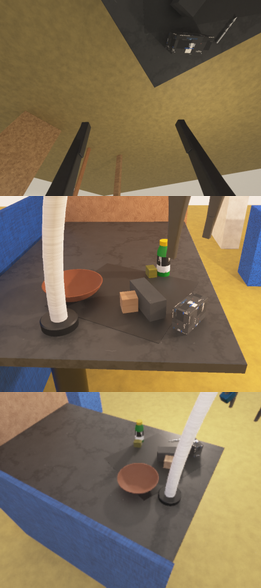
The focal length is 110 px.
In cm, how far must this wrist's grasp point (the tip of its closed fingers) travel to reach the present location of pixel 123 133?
173.4

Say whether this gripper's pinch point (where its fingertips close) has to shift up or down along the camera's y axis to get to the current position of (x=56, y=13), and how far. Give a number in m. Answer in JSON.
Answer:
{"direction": "up", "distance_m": 0.667}

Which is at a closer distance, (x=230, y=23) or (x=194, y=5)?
(x=194, y=5)

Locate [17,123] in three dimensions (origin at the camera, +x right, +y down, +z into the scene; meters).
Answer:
(-1.372, 0.310, 1.284)

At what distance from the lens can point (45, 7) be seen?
2.544 ft

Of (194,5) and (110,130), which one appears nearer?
(194,5)

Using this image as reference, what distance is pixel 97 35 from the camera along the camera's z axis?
2.909ft

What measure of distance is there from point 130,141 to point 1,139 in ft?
5.32

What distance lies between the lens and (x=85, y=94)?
49.51 inches

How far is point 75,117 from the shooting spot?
1.50 meters

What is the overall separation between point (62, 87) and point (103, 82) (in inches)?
18.71

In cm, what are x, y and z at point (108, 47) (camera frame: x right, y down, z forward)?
(-19.9, -44.8, 94.6)

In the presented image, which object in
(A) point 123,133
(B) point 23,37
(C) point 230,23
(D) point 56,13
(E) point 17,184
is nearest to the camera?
(C) point 230,23

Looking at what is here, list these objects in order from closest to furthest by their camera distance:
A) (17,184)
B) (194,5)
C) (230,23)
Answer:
(194,5)
(230,23)
(17,184)

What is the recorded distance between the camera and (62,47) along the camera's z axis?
938mm

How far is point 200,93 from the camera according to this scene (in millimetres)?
1261

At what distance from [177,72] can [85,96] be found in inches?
45.55

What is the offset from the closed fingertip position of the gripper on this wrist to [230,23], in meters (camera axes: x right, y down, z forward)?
(0.253, -0.224, 0.143)

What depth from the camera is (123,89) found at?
3.990 ft

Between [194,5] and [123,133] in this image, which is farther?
[123,133]

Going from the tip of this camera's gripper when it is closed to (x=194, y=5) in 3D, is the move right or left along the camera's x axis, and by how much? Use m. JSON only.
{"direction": "right", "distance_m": 0.123}

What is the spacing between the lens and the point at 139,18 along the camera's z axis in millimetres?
264

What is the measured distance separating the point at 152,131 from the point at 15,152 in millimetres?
1727

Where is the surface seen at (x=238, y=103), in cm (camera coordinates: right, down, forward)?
(140.3, 7.1, 136.7)

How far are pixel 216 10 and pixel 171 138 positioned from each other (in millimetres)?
1909

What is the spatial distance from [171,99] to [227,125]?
1.13 m

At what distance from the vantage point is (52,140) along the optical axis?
1.52 meters
